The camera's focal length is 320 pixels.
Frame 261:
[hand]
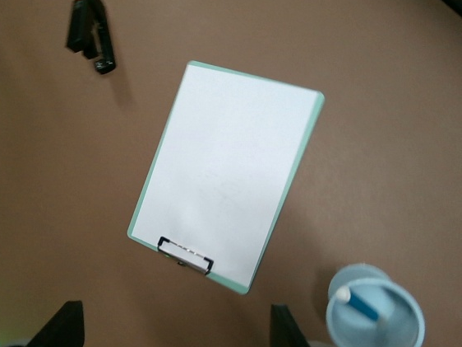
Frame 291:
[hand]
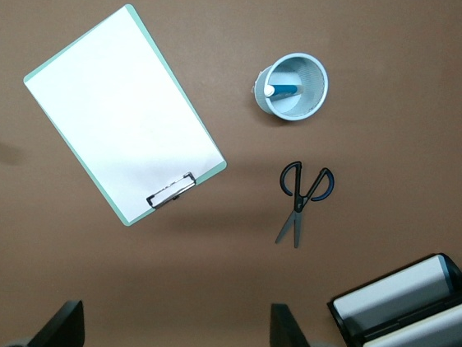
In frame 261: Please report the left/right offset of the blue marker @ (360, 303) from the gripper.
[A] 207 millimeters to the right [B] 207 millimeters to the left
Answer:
A
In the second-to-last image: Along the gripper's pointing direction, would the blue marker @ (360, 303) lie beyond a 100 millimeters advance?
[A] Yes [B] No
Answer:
A
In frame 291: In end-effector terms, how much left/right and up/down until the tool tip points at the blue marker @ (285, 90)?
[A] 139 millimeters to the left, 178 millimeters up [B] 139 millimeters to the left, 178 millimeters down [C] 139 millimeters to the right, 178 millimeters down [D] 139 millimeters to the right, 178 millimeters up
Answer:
D
